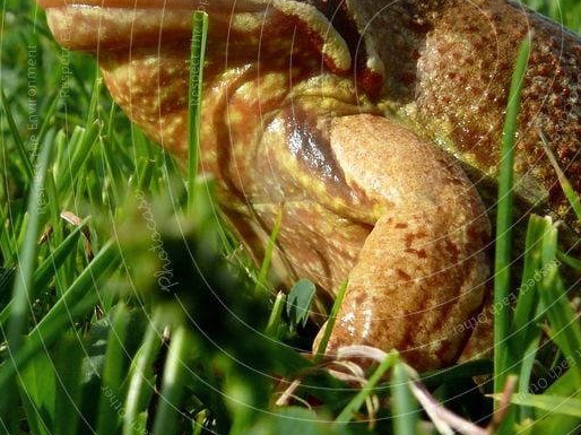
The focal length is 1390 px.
The range from the camera to the green grass blade at (506, 226) is 4in.
The straight-line distance between the frog at (381, 118) and the green grass blade at (506, 226) is 1in.
The frog at (381, 118) lies at roughly 5in from the camera.
